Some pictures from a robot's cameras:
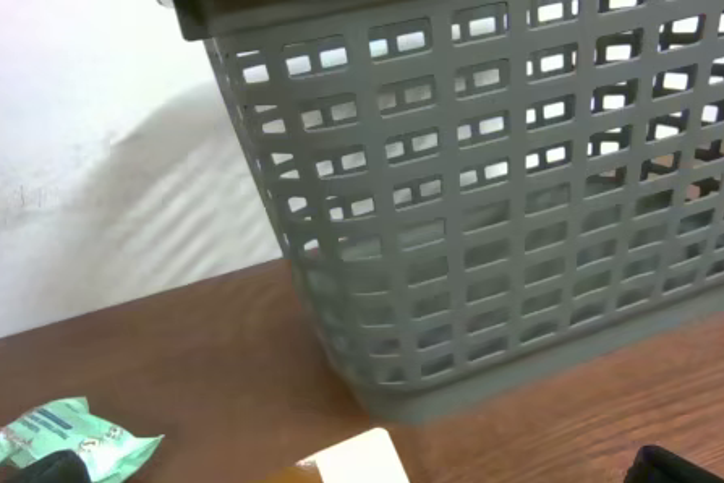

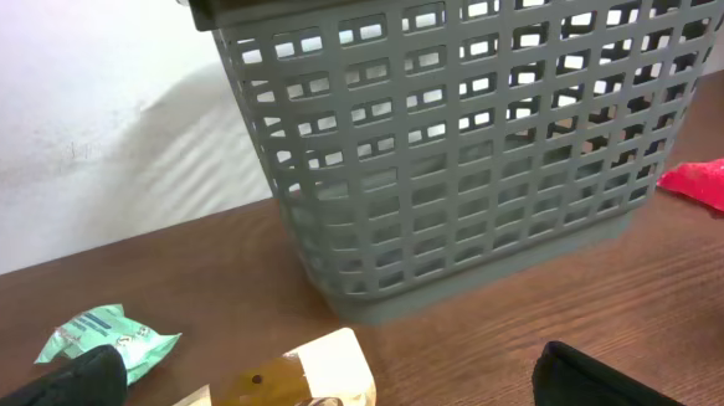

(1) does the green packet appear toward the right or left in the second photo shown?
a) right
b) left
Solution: b
